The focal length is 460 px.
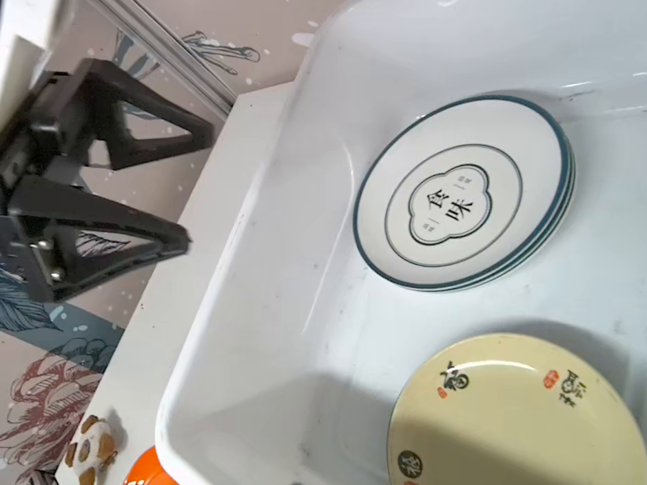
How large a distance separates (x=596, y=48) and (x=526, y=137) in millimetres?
74

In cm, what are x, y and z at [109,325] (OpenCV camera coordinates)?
(-39.5, 14.5, 79.4)

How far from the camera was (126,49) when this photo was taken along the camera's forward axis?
763 millimetres

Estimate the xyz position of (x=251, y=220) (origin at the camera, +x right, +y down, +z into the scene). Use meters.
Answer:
(-0.067, -0.019, 0.409)

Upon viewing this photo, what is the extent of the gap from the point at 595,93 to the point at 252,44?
0.48 metres

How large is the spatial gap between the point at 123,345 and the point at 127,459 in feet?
0.61

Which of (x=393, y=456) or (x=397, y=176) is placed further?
(x=397, y=176)

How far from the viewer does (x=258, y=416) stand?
1.360 feet

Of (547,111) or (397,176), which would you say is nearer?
(547,111)

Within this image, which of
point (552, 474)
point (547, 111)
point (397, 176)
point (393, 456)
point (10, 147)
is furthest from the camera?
point (397, 176)

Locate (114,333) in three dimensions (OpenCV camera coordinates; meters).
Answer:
(-0.390, 0.159, 0.800)

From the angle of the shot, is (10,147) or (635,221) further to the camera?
(635,221)

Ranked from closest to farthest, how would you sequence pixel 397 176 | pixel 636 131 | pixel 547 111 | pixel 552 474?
1. pixel 552 474
2. pixel 636 131
3. pixel 547 111
4. pixel 397 176

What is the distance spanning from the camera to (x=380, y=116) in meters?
0.52

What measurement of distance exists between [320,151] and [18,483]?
0.74m

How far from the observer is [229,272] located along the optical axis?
1.292ft

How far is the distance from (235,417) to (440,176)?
0.914ft

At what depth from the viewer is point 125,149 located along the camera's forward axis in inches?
10.89

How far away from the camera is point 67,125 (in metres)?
0.22

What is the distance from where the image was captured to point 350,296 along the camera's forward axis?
485mm

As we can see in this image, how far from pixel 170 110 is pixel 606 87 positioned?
0.35 m

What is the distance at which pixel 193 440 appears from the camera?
35.4 centimetres

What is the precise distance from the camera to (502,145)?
0.45m
